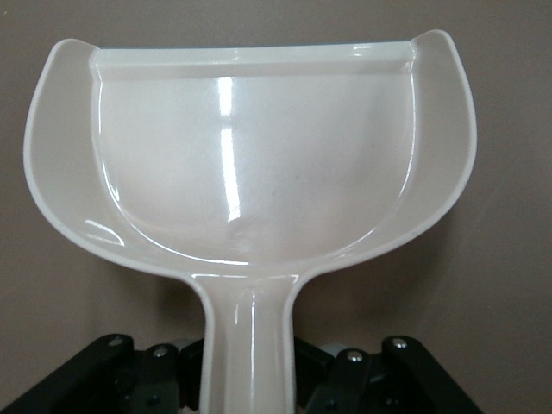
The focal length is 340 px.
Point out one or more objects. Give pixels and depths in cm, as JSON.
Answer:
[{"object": "pale beige dustpan", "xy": [250, 155], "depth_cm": 19.6}]

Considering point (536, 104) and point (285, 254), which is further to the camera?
point (536, 104)

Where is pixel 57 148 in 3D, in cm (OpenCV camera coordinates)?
(-11.4, -3.2, 17.1)

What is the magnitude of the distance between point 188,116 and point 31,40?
14.5cm

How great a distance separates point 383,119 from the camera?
0.197 metres

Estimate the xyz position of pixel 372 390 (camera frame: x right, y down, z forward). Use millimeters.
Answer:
(27, 52, 97)

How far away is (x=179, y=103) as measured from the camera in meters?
0.205

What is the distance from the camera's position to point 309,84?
206mm

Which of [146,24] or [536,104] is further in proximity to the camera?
[146,24]

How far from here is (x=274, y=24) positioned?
237 millimetres

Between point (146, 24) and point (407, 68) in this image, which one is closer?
point (407, 68)

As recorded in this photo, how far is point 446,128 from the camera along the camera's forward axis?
0.180m

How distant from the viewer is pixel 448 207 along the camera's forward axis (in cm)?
14.6

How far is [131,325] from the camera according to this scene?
0.183 m

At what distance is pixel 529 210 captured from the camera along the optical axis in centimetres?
19.4

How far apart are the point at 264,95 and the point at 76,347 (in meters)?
0.179

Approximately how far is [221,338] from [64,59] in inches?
7.20

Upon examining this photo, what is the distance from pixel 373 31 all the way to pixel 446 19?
0.053 m
